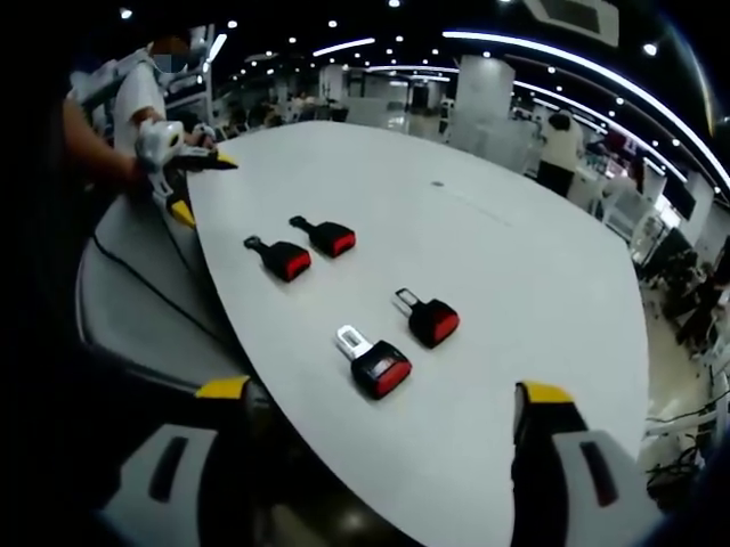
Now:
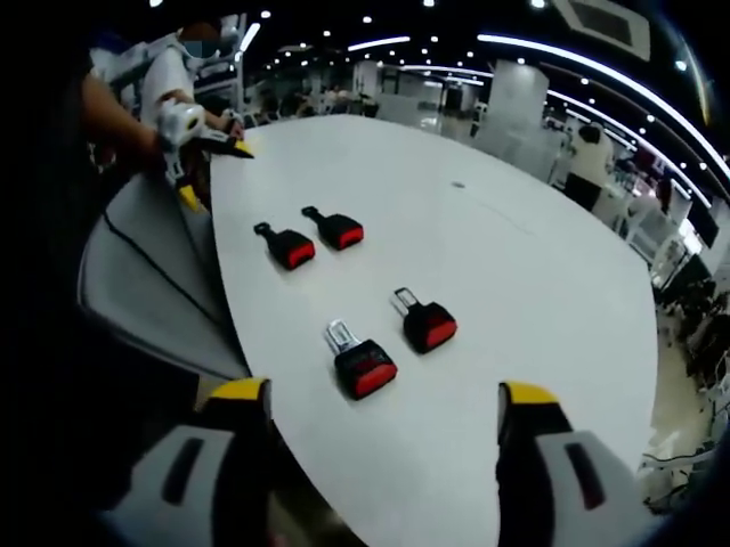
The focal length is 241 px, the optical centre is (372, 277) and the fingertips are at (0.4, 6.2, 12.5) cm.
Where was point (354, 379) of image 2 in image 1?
[373, 380]
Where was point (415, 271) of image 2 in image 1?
[410, 271]
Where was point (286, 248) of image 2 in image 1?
[282, 260]
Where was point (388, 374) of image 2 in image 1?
[404, 371]
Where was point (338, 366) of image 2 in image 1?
[354, 370]
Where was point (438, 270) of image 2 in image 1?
[431, 268]
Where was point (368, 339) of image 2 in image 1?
[380, 340]
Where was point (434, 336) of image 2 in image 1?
[440, 331]
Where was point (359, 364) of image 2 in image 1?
[375, 365]
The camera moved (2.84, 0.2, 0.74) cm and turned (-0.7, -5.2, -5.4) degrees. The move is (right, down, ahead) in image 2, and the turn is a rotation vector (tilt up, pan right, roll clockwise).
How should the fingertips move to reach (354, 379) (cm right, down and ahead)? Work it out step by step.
In image 1: (373, 380)
Lens distortion: small
Corrected for the turn = (373, 380) rotated by (0.7, 5.2, 5.4) degrees = (385, 377)
Disparity in x = 385 - 354 = 31 px
Pixels from centre = 385 - 372 = 13 px
Depth = (focal length * move right - pixels from centre * move ahead) / disparity = (241 * 2.84 - 13 * 0.74) / 31 = (684.44 - 9.62) / 31 = 674.82 / 31 = 21.8 cm
Right of the camera ~ -1.7 cm
Down from the camera ~ 9.8 cm
From the fingertips = (right, down, depth) - fingertips = (-1.7, 9.8, 21.8) - (0.4, 6.2, 12.5) = (-2.1, 3.6, 9.3) cm
Between the fingers? no
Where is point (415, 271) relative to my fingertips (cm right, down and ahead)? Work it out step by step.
In image 1: (410, 271)
Lens distortion: small
Corrected for the turn = (410, 271) rotated by (0.7, 5.2, 5.4) degrees = (433, 273)
Disparity in x = 433 - 415 = 18 px
Pixels from centre = 433 - 372 = 61 px
Depth = (focal length * move right - pixels from centre * move ahead) / disparity = (241 * 2.84 - 61 * 0.74) / 18 = (684.44 - 45.14) / 18 = 639.3 / 18 = 35.5 cm
Right of the camera ~ 6.5 cm
Down from the camera ~ -0.9 cm
From the fingertips = (right, down, depth) - fingertips = (6.5, -0.9, 35.5) - (0.4, 6.2, 12.5) = (6.1, -7.1, 23.0) cm
Between the fingers? no
